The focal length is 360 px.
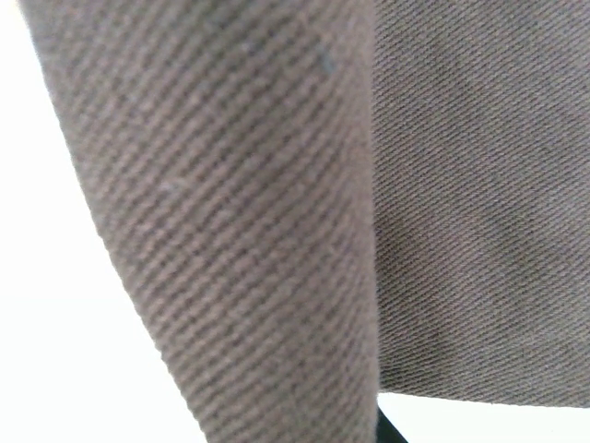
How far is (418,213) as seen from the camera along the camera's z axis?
3.71 inches

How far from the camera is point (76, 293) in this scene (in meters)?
0.103

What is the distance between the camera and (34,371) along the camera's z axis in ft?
0.353

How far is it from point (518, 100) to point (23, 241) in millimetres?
137

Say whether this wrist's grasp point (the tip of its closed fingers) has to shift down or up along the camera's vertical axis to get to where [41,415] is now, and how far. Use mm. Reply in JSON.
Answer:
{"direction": "down", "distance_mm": 25}

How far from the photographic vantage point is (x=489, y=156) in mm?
91

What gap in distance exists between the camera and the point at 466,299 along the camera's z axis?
0.094 metres

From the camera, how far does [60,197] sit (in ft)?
0.322

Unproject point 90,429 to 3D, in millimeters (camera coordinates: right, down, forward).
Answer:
(-65, 64, 112)

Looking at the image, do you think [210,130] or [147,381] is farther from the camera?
[147,381]

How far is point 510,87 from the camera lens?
0.089 meters

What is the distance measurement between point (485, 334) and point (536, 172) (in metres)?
0.044

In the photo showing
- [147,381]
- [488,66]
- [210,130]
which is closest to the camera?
[210,130]

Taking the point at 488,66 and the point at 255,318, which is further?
the point at 488,66

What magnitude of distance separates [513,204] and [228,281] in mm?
76

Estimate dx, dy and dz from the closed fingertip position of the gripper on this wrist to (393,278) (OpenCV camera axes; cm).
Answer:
(2.3, -2.0, 0.1)

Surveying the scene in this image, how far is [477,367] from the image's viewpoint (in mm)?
94

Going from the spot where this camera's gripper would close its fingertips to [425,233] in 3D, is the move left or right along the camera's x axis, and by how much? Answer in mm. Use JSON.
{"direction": "right", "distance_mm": 31}

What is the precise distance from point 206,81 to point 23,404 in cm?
12.0

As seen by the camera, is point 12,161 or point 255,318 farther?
point 12,161

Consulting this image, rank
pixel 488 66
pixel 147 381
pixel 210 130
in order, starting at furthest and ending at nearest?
pixel 147 381 → pixel 488 66 → pixel 210 130

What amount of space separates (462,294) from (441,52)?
0.202 feet

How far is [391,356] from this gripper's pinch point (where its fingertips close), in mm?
23

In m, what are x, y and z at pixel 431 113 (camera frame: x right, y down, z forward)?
(0.034, -0.028, 0.092)

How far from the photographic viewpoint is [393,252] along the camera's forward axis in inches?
3.77

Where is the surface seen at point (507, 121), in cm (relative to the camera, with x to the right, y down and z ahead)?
(5.2, -2.5, 9.0)
